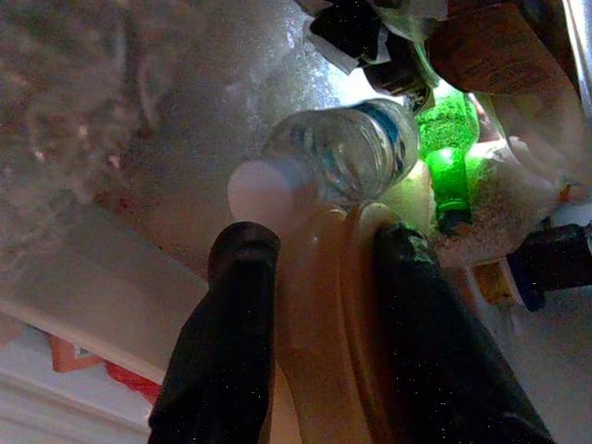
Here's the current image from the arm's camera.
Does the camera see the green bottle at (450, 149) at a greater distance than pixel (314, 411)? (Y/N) Y
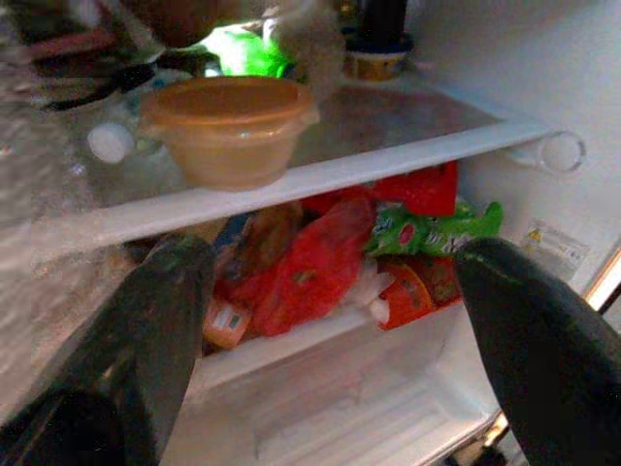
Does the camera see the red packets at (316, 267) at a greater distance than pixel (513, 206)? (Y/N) N
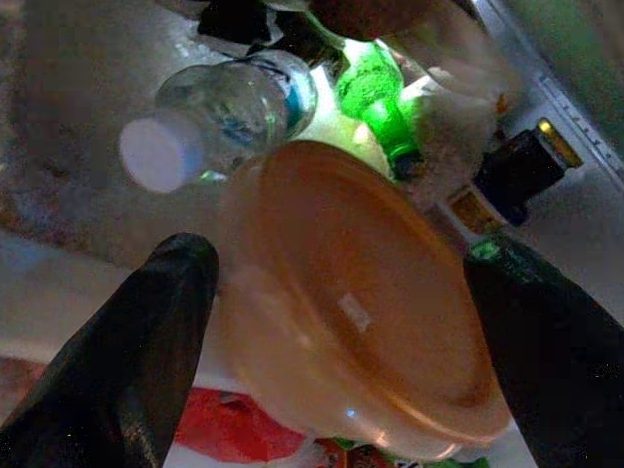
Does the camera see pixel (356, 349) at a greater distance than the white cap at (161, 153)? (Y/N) N
